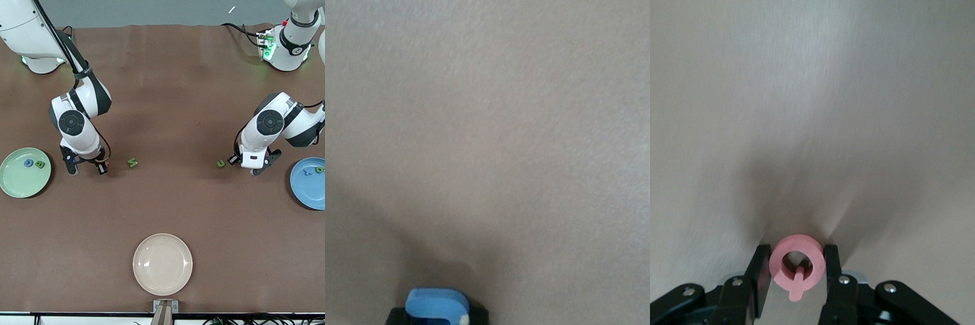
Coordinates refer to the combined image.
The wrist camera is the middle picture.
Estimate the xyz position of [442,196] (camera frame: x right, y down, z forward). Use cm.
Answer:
(-1.7, 1.3, 14.4)

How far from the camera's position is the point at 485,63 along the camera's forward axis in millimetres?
137

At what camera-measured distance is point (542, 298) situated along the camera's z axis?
15.0 cm

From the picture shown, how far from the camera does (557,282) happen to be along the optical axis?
5.88 inches

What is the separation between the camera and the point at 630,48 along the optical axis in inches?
5.38

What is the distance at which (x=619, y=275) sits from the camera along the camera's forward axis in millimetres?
149

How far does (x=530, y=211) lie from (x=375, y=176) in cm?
5.7

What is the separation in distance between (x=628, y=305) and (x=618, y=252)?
2.2cm

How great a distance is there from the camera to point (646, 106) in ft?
0.458

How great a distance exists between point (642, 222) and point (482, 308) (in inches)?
2.66

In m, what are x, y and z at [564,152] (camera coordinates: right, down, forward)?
(0.026, -0.003, 0.142)

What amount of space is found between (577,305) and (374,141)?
9.7 centimetres

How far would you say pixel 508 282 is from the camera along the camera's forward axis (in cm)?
14.9

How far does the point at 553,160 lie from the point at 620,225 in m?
0.034

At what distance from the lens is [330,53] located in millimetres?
137

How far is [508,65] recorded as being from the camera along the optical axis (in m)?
0.137

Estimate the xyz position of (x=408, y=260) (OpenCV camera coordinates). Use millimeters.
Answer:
(-30, 37, 148)

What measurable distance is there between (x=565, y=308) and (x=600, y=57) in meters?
0.092
